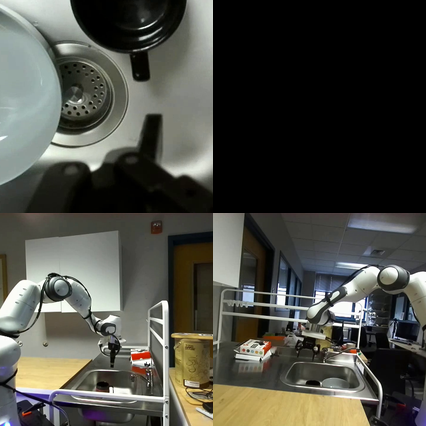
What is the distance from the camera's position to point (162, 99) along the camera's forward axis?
0.384 metres

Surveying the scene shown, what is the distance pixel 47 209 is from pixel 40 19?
299 millimetres

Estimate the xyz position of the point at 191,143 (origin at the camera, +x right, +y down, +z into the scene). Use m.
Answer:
(0.099, 0.044, 0.395)

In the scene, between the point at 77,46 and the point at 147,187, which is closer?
the point at 147,187

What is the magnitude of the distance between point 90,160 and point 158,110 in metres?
0.097

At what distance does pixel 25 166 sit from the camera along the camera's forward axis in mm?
350

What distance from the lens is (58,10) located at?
0.365m

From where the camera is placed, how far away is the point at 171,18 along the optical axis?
0.883 feet

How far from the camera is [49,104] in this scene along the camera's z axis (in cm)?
37.7

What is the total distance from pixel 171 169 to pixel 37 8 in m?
0.229

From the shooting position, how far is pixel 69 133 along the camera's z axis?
0.403m

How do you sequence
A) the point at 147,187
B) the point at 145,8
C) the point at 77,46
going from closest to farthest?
1. the point at 147,187
2. the point at 145,8
3. the point at 77,46

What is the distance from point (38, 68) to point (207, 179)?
0.225m

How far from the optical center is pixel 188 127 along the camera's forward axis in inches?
15.38

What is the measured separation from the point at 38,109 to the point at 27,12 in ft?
0.326

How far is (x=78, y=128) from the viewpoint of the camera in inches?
15.77

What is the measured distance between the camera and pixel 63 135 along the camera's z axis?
0.404 metres

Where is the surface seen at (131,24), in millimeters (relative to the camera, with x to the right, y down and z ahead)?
(21, -70, 294)

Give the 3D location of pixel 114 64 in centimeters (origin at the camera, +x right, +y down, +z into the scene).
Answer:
(0.9, -4.6, 37.8)

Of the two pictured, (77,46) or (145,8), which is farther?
(77,46)

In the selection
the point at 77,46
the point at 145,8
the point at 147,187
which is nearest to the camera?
the point at 147,187

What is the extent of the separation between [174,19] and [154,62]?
0.362 ft
